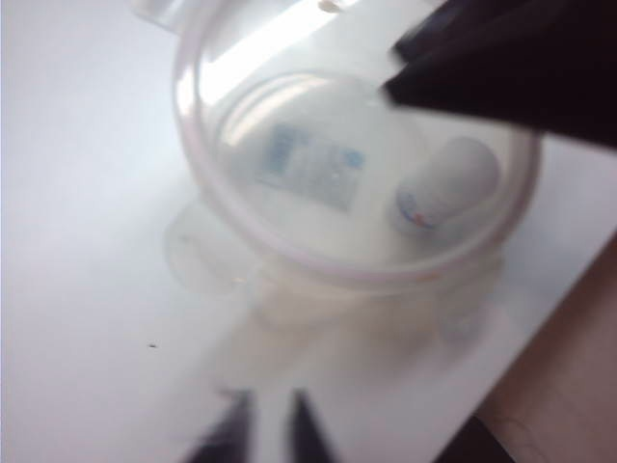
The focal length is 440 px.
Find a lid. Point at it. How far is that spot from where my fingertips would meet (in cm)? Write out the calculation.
Where the fingertips would meet: at (273, 408), depth ~ 9.5 cm
Lid: at (339, 180), depth ~ 25.9 cm
Ahead = object depth - fingertip depth = 25.9 - 9.5 = 16.4 cm
Right of the fingertips ~ 2.3 cm
Down from the fingertips ~ -6.9 cm
Distance = sqrt(ahead**2 + right**2 + down**2) = sqrt(16.4**2 + 2.3**2 + (-6.9)**2) = 17.9 cm
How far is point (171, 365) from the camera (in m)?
0.217
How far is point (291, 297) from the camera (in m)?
0.237
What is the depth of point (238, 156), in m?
0.250
